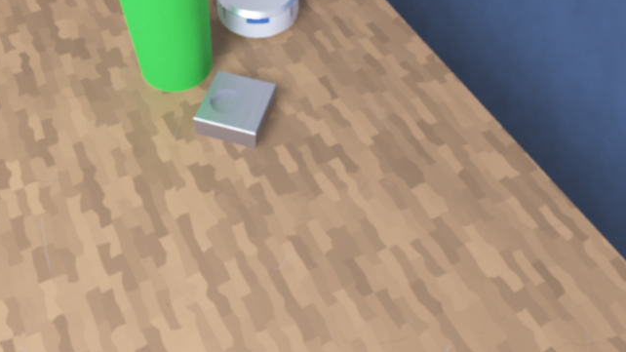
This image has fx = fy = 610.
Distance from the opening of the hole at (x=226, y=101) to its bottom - 0.5 centimeters
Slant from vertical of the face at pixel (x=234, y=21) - 0°
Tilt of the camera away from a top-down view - 33°
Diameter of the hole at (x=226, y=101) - 2.9 centimeters
